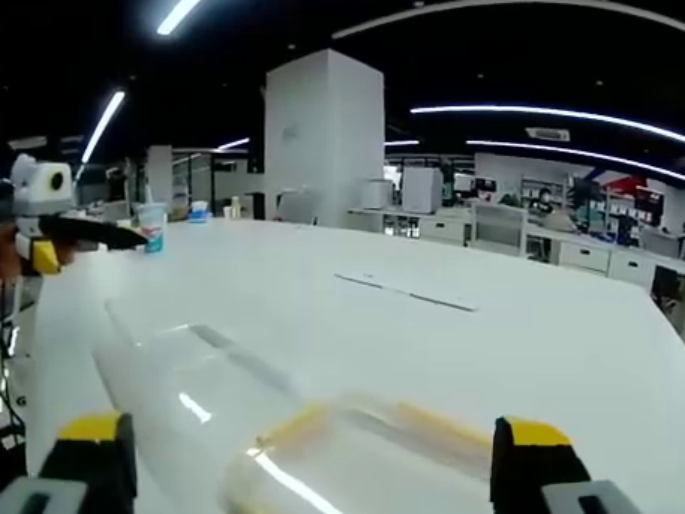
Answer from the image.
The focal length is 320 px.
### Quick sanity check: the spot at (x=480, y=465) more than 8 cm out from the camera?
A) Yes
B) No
A

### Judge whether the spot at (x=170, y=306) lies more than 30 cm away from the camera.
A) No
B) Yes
B

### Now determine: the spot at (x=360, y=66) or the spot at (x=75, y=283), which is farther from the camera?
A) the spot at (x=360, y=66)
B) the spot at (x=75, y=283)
A

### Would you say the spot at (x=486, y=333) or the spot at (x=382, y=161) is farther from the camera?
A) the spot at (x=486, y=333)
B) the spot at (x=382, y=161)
B

